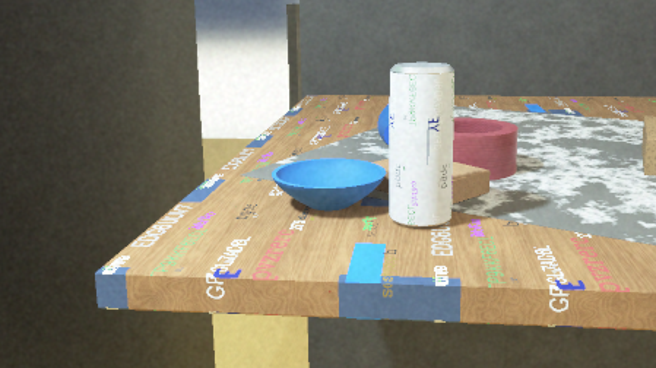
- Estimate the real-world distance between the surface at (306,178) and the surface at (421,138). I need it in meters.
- 0.157 m
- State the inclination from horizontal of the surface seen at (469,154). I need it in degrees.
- 90 degrees
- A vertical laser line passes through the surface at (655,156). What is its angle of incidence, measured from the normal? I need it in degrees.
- 90 degrees
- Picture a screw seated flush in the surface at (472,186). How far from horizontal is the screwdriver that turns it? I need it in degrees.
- 0 degrees
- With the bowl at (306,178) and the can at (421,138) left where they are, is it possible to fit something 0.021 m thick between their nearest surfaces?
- no
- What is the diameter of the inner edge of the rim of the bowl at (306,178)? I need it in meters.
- 0.097 m
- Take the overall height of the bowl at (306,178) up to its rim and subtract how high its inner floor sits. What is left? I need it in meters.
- 0.025 m
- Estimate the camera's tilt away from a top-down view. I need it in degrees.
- 74 degrees
